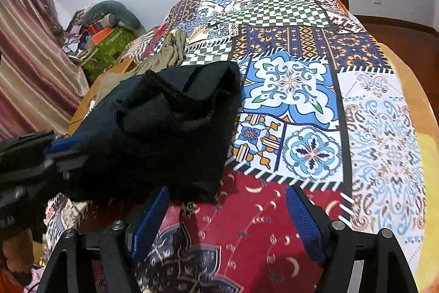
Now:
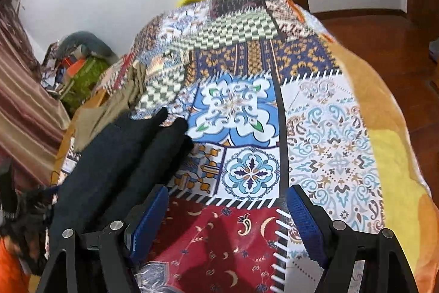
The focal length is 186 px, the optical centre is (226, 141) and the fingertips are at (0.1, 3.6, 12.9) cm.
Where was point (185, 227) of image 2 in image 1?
[243, 205]
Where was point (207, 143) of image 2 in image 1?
[267, 115]
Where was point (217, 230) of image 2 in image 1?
[279, 211]
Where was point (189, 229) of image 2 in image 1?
[248, 207]
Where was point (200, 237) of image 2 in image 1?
[262, 217]
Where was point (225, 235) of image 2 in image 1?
[287, 217]
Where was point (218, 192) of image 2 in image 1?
[279, 168]
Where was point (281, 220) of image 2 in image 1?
[345, 204]
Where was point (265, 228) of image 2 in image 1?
[329, 212]
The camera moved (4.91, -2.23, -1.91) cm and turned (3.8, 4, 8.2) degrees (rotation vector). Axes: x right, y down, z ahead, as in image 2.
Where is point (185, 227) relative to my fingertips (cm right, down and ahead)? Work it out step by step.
Match in image 1: (243, 205)
Lens distortion: too large to triangulate
Depth ≈ 15.5 cm
Right of the camera ≈ -3.8 cm
Down from the camera ≈ 7.9 cm
From the fingertips = (right, down, depth) − fingertips = (-3.8, 7.9, 15.5) − (0.1, 3.6, 12.9) = (-3.9, 4.3, 2.6) cm
Would closing now pinch that exact spot? no
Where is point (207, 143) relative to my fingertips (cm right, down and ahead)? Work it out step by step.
Match in image 1: (267, 115)
Lens distortion: small
Corrected for the turn = (267, 115) rotated by (-3.8, -4, -8.2) degrees = (250, 123)
Disparity in x = 250 − 207 = 43 px
Pixels from centre = 250 − 226 = 24 px
Depth = (focal length × move right − pixels from centre × move ahead) ÷ disparity = (186 × 4.91 − 24 × (-1.91)) ÷ 43 = (913.26 − (-45.84)) ÷ 43 = 959.1 ÷ 43 = 22.3 cm
Right of the camera = (x − centre x) × depth ÷ focal length = (207 − 226) × 22.3 ÷ 186 = -2.3 cm
Down from the camera = (y − centre y) × depth ÷ focal length = (143 − 141) × 22.3 ÷ 186 = 0.2 cm
From the fingertips = (right, down, depth) − fingertips = (-2.3, 0.2, 22.3) − (0.1, 3.6, 12.9) = (-2.4, -3.4, 9.4) cm
Would closing now pinch that exact spot? no
